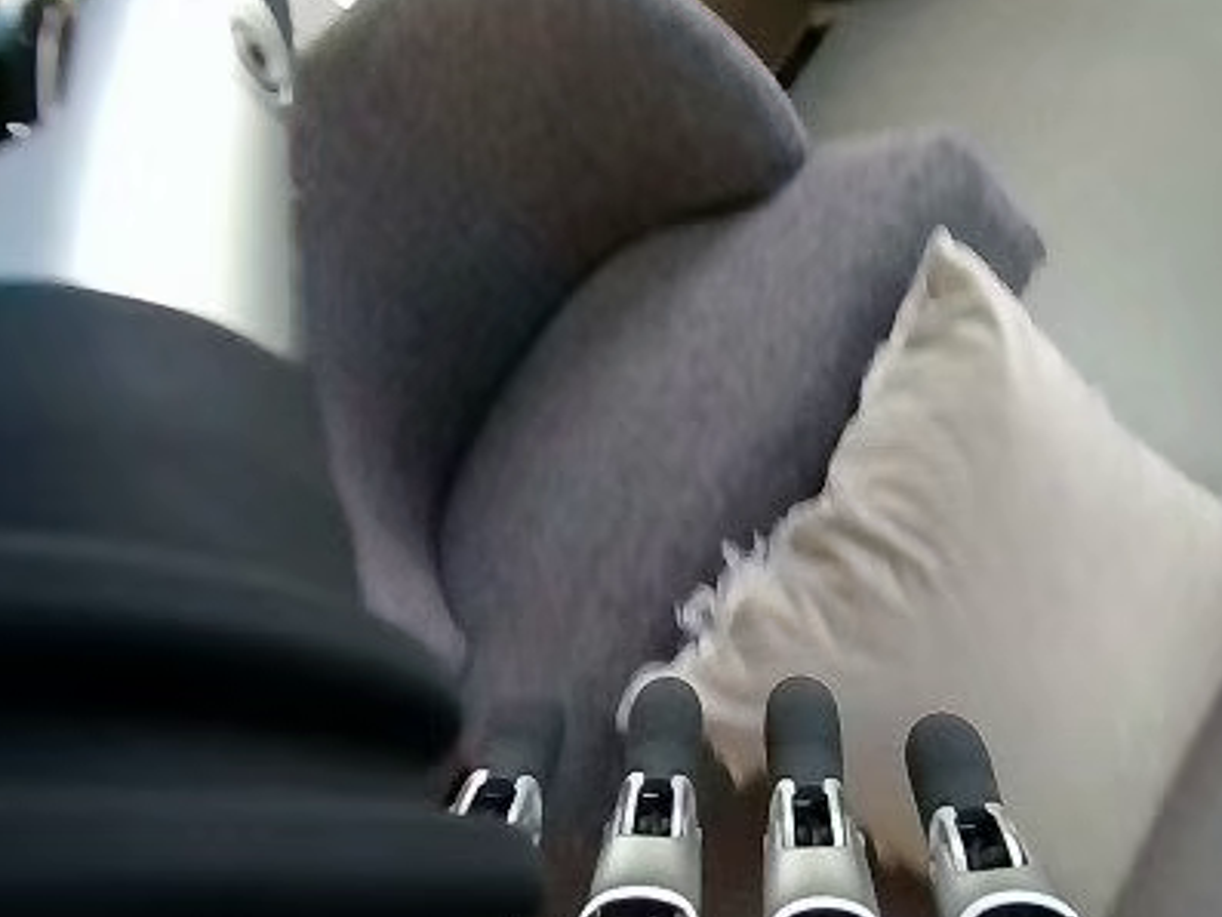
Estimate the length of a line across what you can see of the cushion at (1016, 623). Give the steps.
Actual span ≈ 33.5 cm
Edges: (821, 492), (1189, 740)
Apparent span = √((1189 − 821)² + (740 − 492)²) = 444 px
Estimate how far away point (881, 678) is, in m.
0.637
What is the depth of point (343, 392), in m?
1.137
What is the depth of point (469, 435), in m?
1.201
